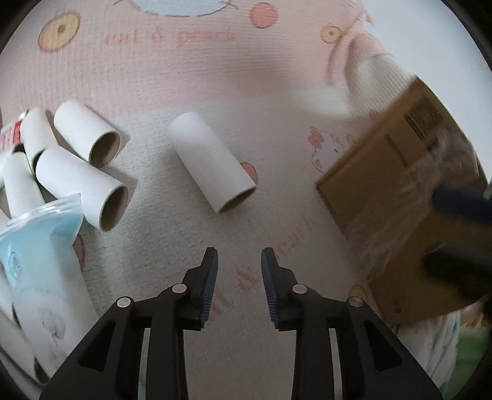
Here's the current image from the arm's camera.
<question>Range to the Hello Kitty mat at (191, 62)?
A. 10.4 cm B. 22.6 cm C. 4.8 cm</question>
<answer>B</answer>
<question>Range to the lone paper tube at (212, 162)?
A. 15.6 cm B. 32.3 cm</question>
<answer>A</answer>
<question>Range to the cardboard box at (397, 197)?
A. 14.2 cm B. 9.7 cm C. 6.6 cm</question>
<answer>A</answer>
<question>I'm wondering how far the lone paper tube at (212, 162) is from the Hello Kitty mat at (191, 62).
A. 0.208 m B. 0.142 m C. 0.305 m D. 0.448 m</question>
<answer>A</answer>
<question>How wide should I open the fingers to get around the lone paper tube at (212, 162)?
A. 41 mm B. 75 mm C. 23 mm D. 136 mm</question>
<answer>A</answer>
